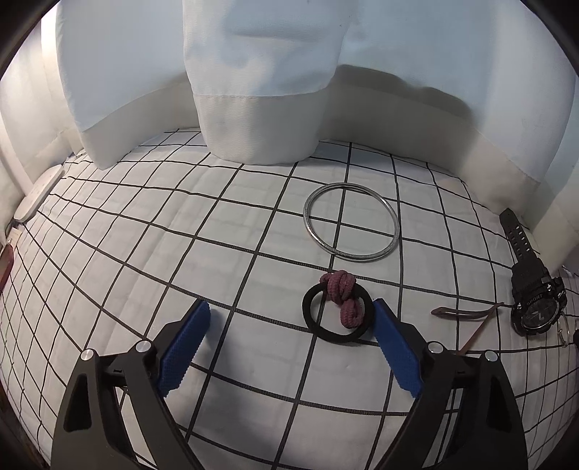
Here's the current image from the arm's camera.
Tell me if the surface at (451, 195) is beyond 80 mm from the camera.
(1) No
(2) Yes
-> 2
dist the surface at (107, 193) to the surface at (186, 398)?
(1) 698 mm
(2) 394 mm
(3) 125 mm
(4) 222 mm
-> 4
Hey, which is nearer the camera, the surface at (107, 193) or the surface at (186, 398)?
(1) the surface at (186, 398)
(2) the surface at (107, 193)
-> 1
